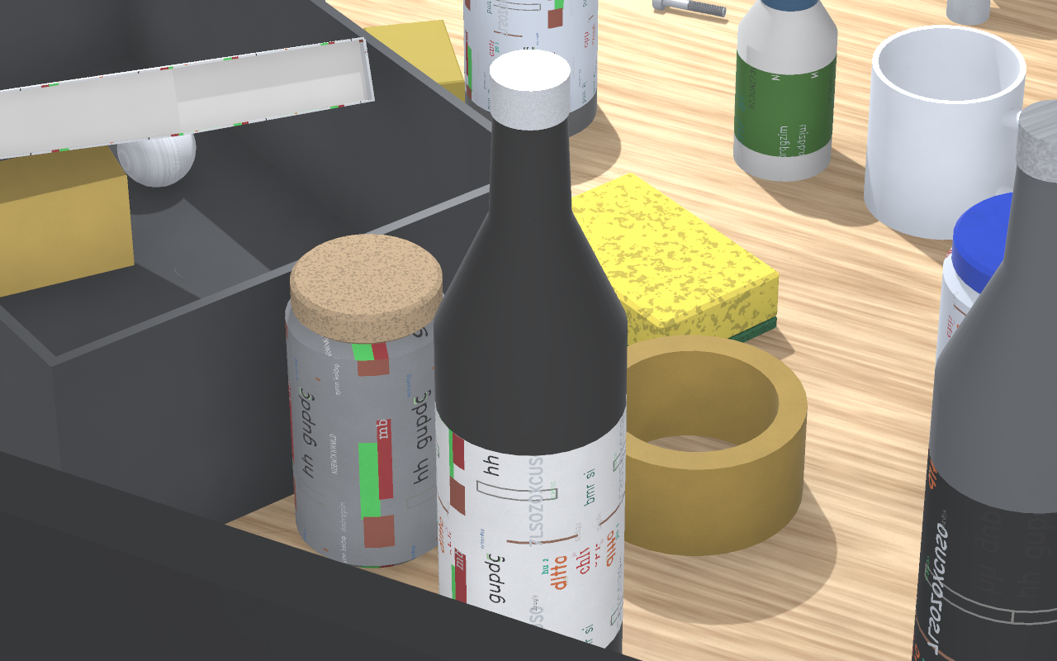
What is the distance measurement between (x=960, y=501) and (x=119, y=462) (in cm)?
38.0

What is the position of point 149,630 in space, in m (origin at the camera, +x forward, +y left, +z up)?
(0.842, 0.092, -0.072)

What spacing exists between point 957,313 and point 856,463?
120 millimetres

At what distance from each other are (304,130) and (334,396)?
309mm

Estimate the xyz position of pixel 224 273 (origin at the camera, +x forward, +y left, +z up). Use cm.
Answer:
(171.6, 15.0, 2.8)

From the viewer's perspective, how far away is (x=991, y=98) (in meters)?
1.702

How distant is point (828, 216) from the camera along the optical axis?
1.762 metres

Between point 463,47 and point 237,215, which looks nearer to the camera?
point 237,215

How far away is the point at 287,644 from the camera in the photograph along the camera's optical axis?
0.821 metres

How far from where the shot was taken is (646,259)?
1672mm

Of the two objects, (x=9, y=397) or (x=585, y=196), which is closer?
(x=9, y=397)

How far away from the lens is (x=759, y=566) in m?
1.534

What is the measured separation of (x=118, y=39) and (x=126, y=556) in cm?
107.7

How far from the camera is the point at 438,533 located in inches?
55.68

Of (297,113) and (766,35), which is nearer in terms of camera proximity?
(297,113)

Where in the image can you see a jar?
(364, 398)

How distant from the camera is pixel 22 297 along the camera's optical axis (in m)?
1.700

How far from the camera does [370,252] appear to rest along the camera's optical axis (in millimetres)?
1492
